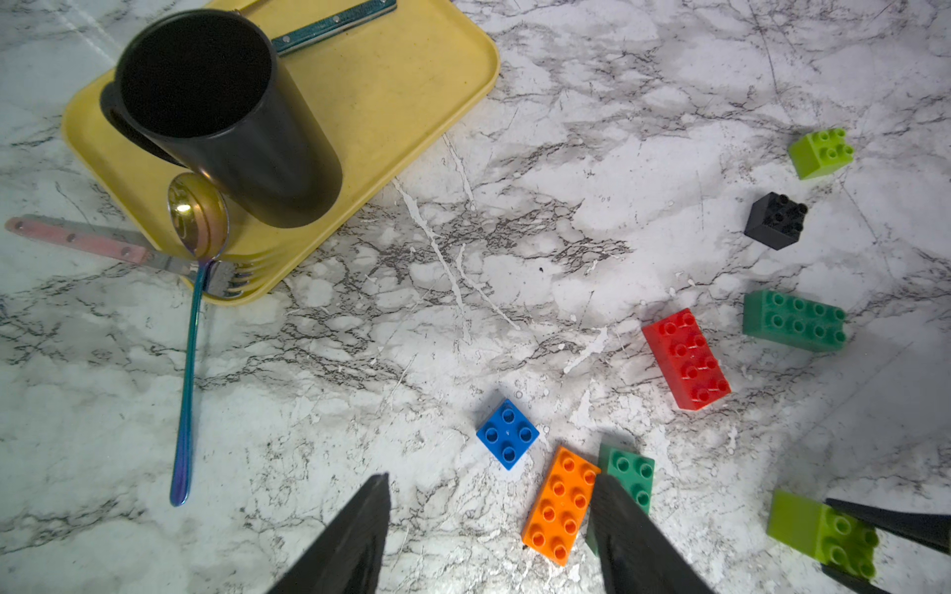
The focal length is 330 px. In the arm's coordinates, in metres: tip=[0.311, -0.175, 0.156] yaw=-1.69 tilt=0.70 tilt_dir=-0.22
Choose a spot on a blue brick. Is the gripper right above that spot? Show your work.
Blue brick: at (506, 434)
Spot straight below the gripper: (470, 427)
Error right in the image ≈ 0.023 m
Error up in the image ≈ -0.002 m
Image right, in the arm's axes = (cos(yaw), sin(yaw)) = (cos(-1.69), sin(-1.69)) = (-0.119, -0.993)
Image up, in the arm's axes = (-sin(yaw), cos(yaw)) = (0.993, -0.119)
Move = error right × image right + error up × image up = 0.023 × (-0.119, -0.993) + (-0.002) × (0.993, -0.119) = (-0.005, -0.023) m
Goal = tip + move = (0.311, -0.175) + (-0.005, -0.023) = (0.306, -0.198) m
Distance to move = √((-0.005)² + (-0.023)²) = 0.024 m
Lined up (within 0.02 m)? 0.024 ≥ 0.02, so no
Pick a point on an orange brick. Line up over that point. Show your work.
Orange brick: at (559, 510)
Spot straight below the gripper: (470, 427)
Error right in the image ≈ 0.059 m
Error up in the image ≈ -0.048 m
Image right, in the arm's axes = (cos(yaw), sin(yaw)) = (cos(-1.69), sin(-1.69)) = (-0.119, -0.993)
Image up, in the arm's axes = (-sin(yaw), cos(yaw)) = (0.993, -0.119)
Move = error right × image right + error up × image up = 0.059 × (-0.119, -0.993) + (-0.048) × (0.993, -0.119) = (-0.055, -0.053) m
Goal = tip + move = (0.311, -0.175) + (-0.055, -0.053) = (0.256, -0.228) m
Distance to move = √((-0.055)² + (-0.053)²) = 0.076 m
Lined up before moving (within 0.02 m)? 0.076 ≥ 0.02, so no
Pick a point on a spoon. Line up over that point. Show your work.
Spoon: at (196, 201)
Spot straight below the gripper: (470, 427)
Error right in the image ≈ -0.182 m
Error up in the image ≈ 0.140 m
Image right, in the arm's axes = (cos(yaw), sin(yaw)) = (cos(-1.69), sin(-1.69)) = (-0.119, -0.993)
Image up, in the arm's axes = (-sin(yaw), cos(yaw)) = (0.993, -0.119)
Move = error right × image right + error up × image up = -0.182 × (-0.119, -0.993) + 0.140 × (0.993, -0.119) = (0.161, 0.164) m
Goal = tip + move = (0.311, -0.175) + (0.161, 0.164) = (0.472, -0.011) m
Distance to move = √(0.161² + 0.164²) = 0.230 m
Lined up before moving (within 0.02 m)? 0.230 ≥ 0.02, so no
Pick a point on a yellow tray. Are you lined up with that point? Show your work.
Yellow tray: at (391, 81)
Spot straight below the gripper: (470, 427)
Error right in the image ≈ -0.068 m
Error up in the image ≈ 0.262 m
Image right, in the arm's axes = (cos(yaw), sin(yaw)) = (cos(-1.69), sin(-1.69)) = (-0.119, -0.993)
Image up, in the arm's axes = (-sin(yaw), cos(yaw)) = (0.993, -0.119)
Move = error right × image right + error up × image up = -0.068 × (-0.119, -0.993) + 0.262 × (0.993, -0.119) = (0.268, 0.036) m
Goal = tip + move = (0.311, -0.175) + (0.268, 0.036) = (0.579, -0.139) m
Distance to move = √(0.268² + 0.036²) = 0.270 m
Lined up (within 0.02 m)? 0.270 ≥ 0.02, so no
